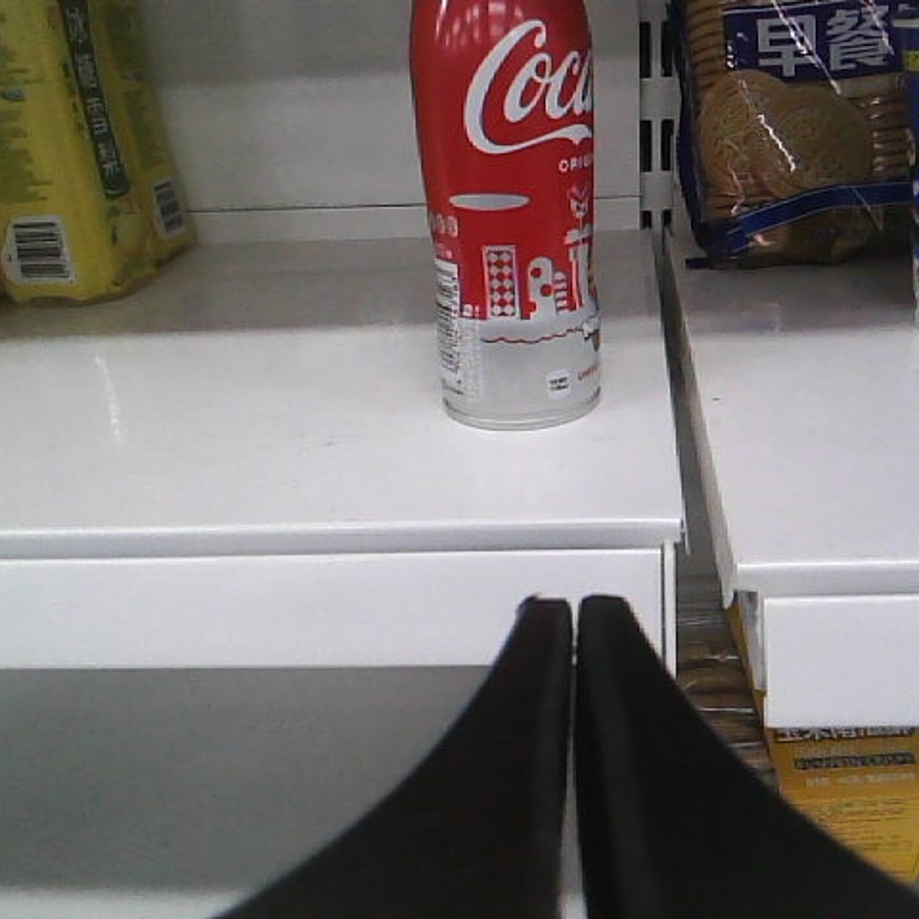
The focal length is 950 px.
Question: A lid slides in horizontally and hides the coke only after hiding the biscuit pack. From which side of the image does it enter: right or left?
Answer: right

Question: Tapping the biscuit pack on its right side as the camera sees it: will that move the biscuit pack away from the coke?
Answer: no

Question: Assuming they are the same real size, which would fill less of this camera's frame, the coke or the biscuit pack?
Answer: the biscuit pack

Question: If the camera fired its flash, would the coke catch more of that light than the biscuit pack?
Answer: yes

